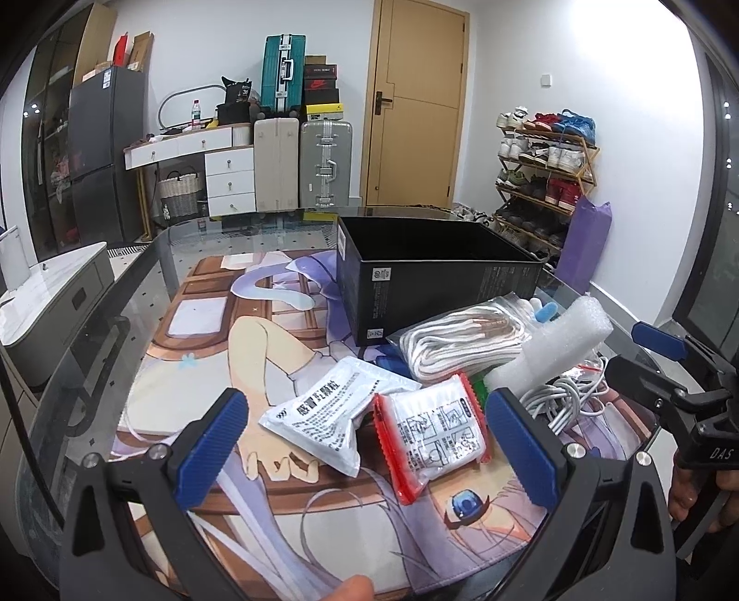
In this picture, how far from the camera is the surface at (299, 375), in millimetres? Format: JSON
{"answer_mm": 196}
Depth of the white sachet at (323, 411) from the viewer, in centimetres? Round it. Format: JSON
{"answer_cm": 17}
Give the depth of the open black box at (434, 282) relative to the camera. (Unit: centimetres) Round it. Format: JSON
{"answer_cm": 21}
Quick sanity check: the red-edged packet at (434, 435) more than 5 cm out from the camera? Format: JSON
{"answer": true}
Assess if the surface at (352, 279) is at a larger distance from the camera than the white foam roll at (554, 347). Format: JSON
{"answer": true}
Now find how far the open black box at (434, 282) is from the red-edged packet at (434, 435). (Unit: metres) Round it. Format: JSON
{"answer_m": 0.12}
